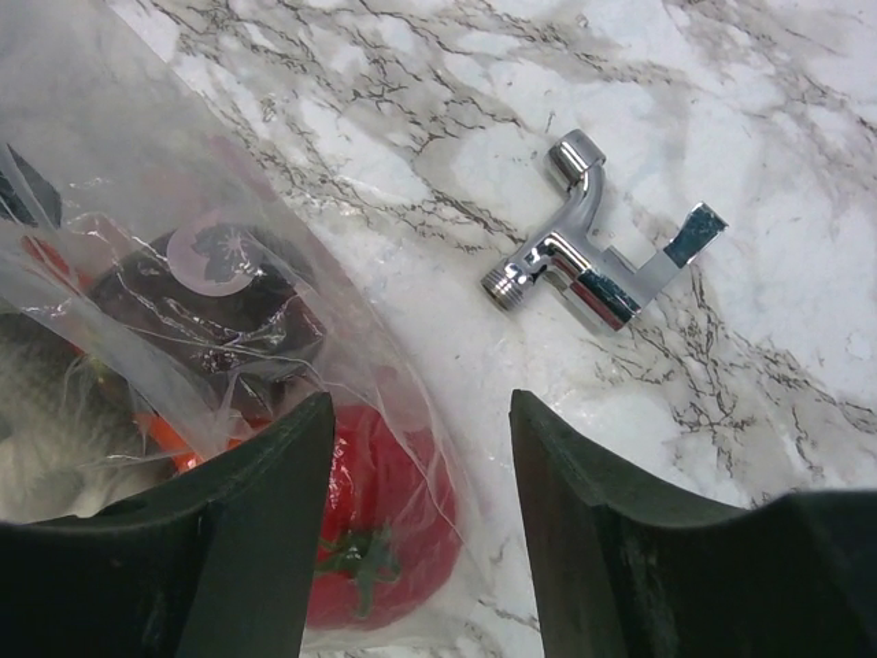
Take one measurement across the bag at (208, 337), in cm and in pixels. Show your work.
Actual size ~ 10.9 cm
Edge pixels: (123, 409), (320, 243)
Size in the image = sqrt((320 - 123)**2 + (409 - 243)**2) = 258 px
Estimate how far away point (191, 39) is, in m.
0.26
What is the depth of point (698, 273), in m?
0.25
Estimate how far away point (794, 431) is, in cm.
24.8
